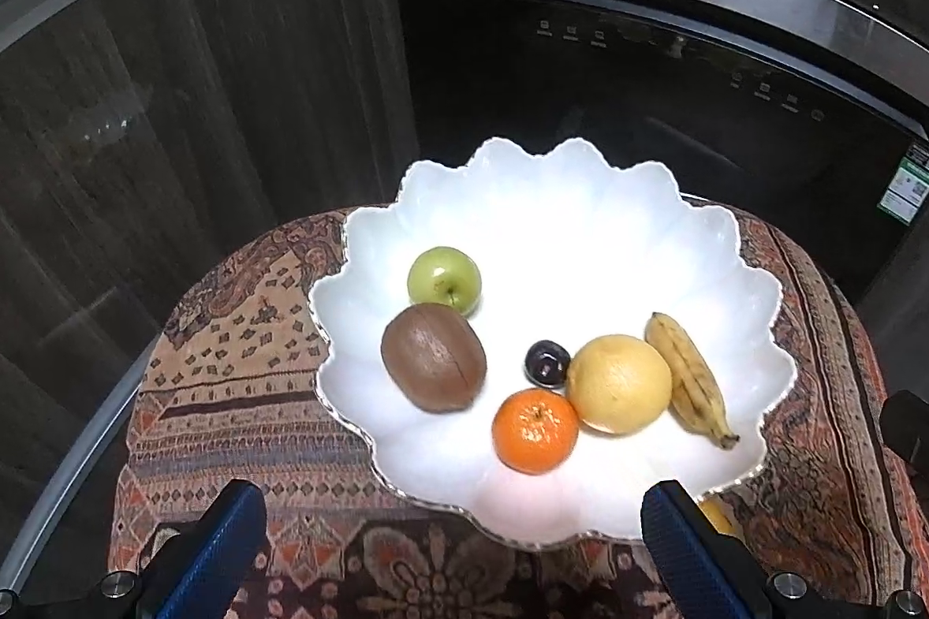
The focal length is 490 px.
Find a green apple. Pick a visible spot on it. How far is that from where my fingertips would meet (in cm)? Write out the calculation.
Where the fingertips would meet: pixel (453, 476), depth ~ 13.1 cm
Green apple: pixel (443, 274), depth ~ 29.6 cm
Forward = object depth - fingertip depth = 29.6 - 13.1 = 16.5 cm
Right of the fingertips ~ -0.6 cm
Down from the fingertips ~ -8.1 cm
Distance = sqrt(forward**2 + right**2 + down**2) = sqrt(16.5**2 + (-0.6)**2 + (-8.1)**2) = 18.4 cm
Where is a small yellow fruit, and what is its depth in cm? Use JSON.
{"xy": [618, 388], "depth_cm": 24.0}
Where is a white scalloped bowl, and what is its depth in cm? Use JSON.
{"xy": [579, 246], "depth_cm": 34.1}
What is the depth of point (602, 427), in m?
0.25
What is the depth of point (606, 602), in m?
0.23
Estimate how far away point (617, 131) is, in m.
0.45
